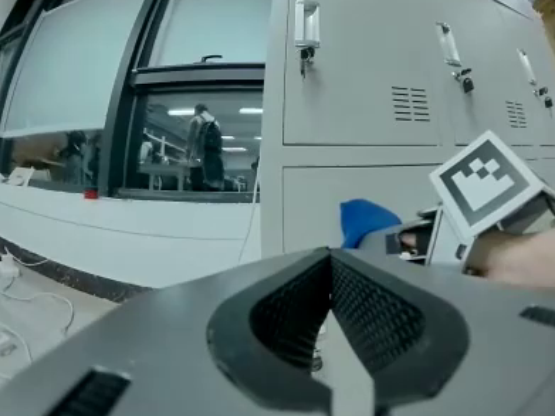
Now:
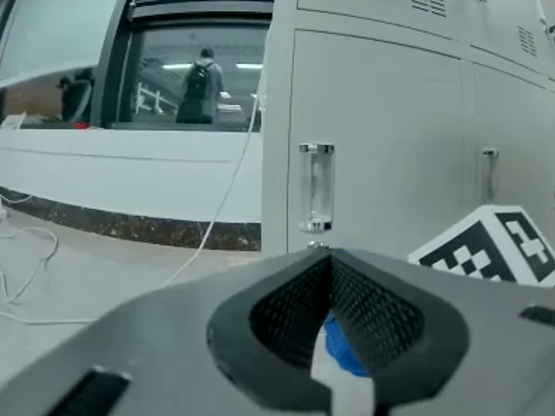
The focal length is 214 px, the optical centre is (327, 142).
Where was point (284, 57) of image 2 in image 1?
[275, 192]
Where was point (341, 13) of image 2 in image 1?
[325, 142]
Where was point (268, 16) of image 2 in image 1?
[265, 82]
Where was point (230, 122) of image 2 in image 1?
[234, 188]
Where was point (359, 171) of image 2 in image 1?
hidden
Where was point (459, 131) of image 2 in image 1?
hidden
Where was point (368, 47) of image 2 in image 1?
[352, 175]
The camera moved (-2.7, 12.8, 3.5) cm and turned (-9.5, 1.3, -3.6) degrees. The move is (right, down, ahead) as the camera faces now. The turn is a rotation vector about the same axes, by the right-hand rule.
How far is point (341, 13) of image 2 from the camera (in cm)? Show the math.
Match in image 1: (325, 142)
Lens distortion: too large to triangulate
Estimated depth ≈ 27.1 cm
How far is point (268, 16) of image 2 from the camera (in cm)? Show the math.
Match in image 1: (265, 82)
Lens distortion: too large to triangulate
Estimated depth ≈ 98.9 cm
